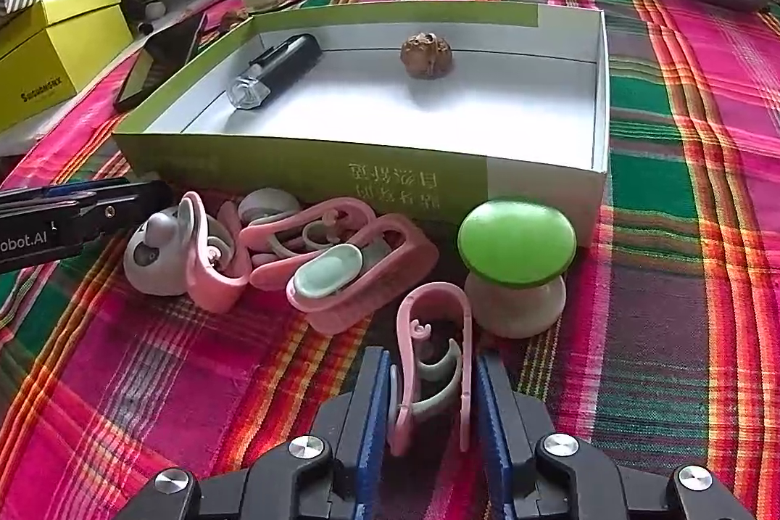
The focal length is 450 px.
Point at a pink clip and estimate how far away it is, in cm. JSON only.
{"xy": [412, 262], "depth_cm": 14.2}
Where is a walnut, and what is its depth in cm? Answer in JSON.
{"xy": [428, 59], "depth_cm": 22.4}
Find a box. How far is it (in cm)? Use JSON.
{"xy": [516, 121], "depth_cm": 20.5}
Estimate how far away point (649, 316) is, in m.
0.133
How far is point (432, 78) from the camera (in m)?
0.239
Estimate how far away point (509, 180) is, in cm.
13.8
